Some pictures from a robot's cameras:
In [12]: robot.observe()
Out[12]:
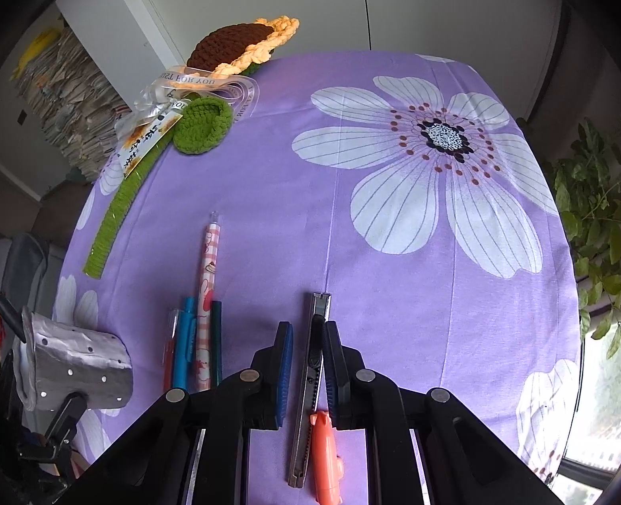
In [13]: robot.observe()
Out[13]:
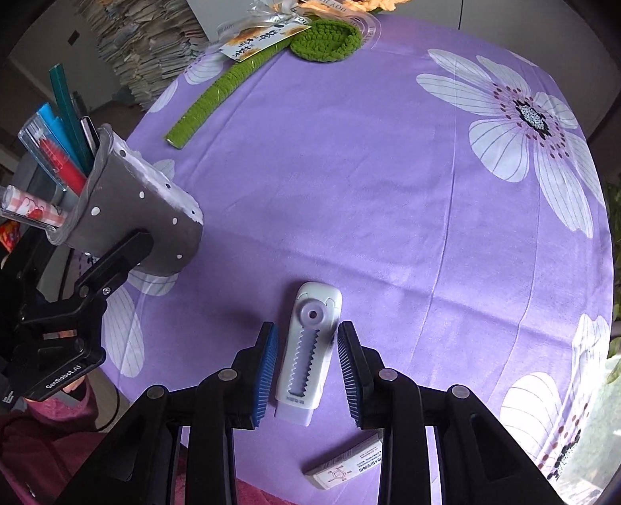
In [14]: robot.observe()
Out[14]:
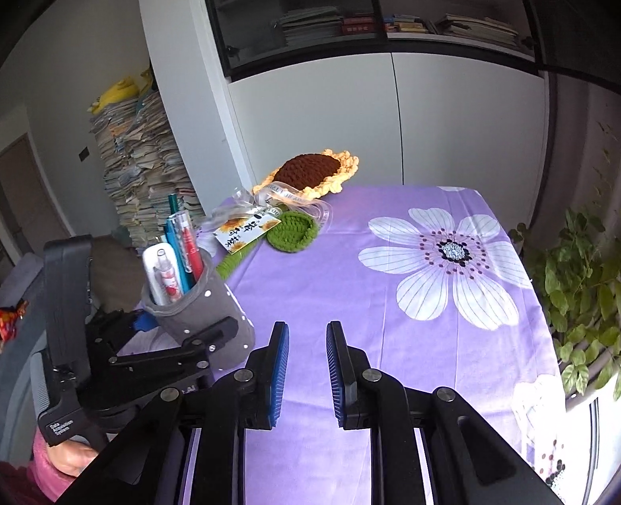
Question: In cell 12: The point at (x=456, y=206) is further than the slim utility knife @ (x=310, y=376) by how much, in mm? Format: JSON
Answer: {"value_mm": 27}

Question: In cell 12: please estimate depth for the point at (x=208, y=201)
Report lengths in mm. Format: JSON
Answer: {"value_mm": 191}

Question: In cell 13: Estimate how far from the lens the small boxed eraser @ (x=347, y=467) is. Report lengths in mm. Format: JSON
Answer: {"value_mm": 96}

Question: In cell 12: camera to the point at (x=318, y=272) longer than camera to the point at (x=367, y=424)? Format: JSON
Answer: {"value": true}

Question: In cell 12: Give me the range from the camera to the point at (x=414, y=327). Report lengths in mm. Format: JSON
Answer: {"value_mm": 126}

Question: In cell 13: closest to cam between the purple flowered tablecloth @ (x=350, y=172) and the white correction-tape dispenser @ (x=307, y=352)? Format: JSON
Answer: {"value": "white correction-tape dispenser"}

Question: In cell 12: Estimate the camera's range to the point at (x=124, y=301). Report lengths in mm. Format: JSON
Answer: {"value_mm": 170}

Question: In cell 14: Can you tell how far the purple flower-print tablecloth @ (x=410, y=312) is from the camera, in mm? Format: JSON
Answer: {"value_mm": 242}

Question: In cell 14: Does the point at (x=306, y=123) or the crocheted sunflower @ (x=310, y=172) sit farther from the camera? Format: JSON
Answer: {"value": "point at (x=306, y=123)"}

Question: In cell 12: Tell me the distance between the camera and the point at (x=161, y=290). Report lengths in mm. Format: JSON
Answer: {"value_mm": 166}

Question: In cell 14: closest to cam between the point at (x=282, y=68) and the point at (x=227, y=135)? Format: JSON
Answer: {"value": "point at (x=282, y=68)"}

